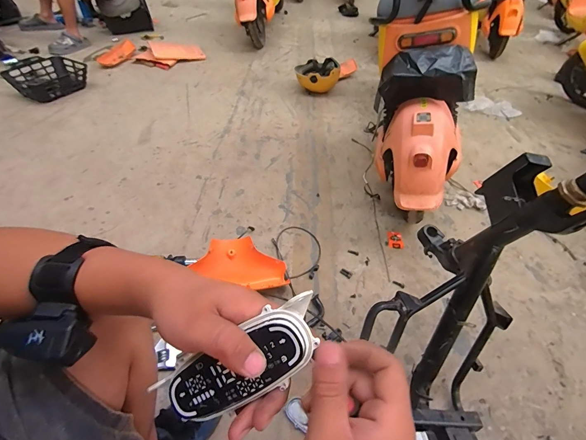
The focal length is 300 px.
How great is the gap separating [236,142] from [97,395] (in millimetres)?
1224

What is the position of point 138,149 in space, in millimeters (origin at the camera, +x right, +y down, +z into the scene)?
(-669, -307, 1321)

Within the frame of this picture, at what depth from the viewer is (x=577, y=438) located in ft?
2.283

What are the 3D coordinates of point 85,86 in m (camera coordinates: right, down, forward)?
(-1.104, -0.708, 1.620)

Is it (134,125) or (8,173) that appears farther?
(134,125)

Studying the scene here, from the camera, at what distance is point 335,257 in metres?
0.999

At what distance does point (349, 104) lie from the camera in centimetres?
175.8

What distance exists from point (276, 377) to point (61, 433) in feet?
0.824

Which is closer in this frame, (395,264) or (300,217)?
(395,264)

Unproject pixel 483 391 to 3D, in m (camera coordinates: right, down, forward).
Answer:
(0.476, 0.427, 0.749)

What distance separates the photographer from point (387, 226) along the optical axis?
1.110 metres

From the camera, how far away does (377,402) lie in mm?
202

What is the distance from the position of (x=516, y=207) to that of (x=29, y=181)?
1466mm

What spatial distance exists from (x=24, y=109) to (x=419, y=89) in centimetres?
172.2

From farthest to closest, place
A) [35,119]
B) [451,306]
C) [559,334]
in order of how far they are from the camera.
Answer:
[35,119]
[559,334]
[451,306]

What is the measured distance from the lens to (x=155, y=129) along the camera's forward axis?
1.431 metres

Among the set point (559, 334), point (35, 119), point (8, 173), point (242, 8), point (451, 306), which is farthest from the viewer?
point (242, 8)

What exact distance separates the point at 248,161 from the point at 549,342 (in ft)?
3.946

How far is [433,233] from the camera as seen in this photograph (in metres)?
0.670

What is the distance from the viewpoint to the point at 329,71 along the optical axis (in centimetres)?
174.4

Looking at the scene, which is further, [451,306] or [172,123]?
[172,123]

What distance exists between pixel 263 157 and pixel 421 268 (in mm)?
794

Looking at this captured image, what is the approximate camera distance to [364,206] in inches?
46.11
